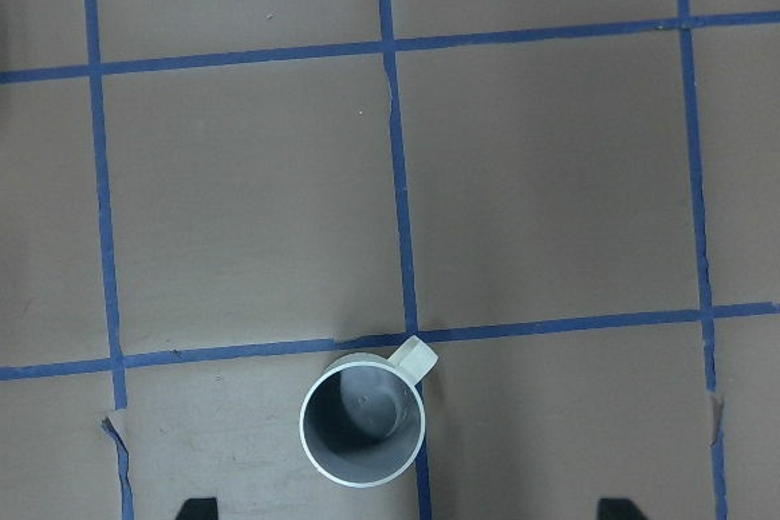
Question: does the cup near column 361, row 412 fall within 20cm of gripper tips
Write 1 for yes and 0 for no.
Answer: 0

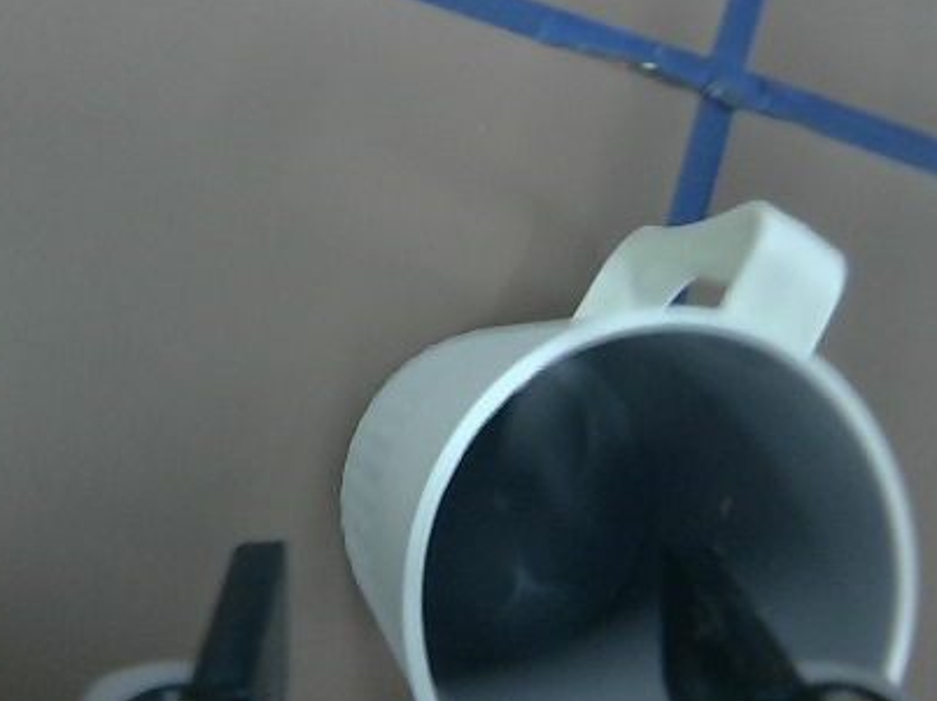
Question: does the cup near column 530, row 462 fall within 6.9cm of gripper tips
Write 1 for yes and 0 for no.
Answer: 0

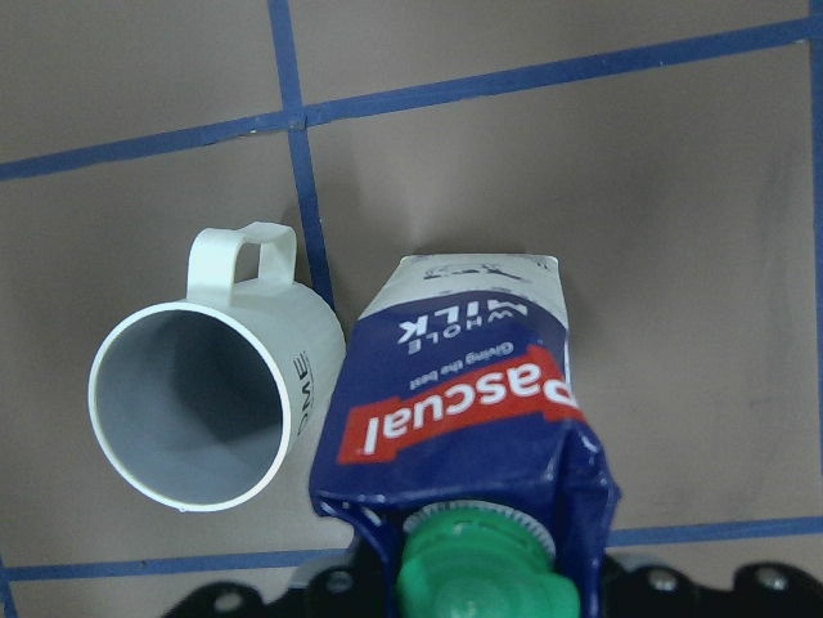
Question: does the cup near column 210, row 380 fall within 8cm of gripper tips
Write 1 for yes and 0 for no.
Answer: 0

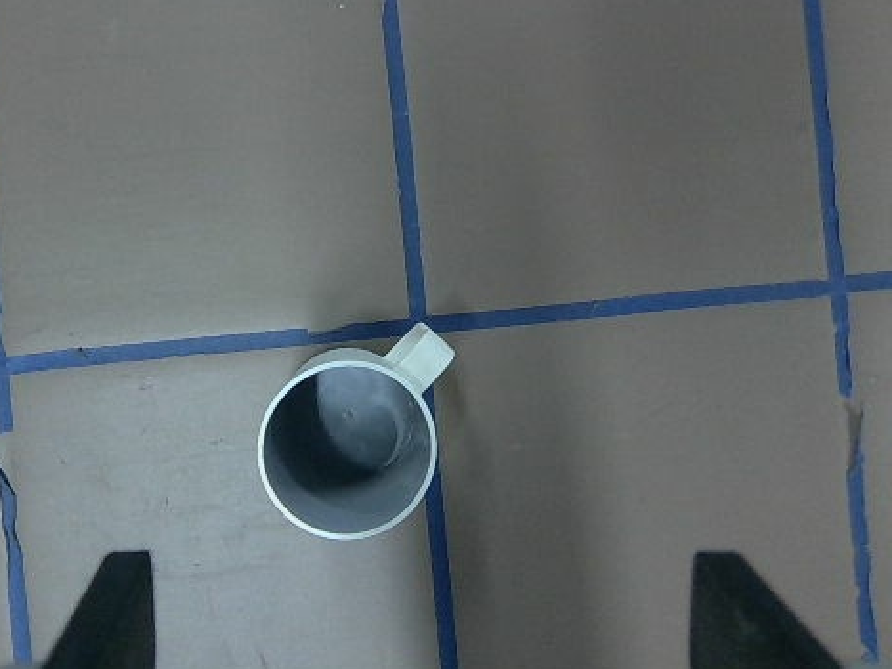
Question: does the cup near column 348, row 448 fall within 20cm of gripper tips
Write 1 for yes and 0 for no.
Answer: 0

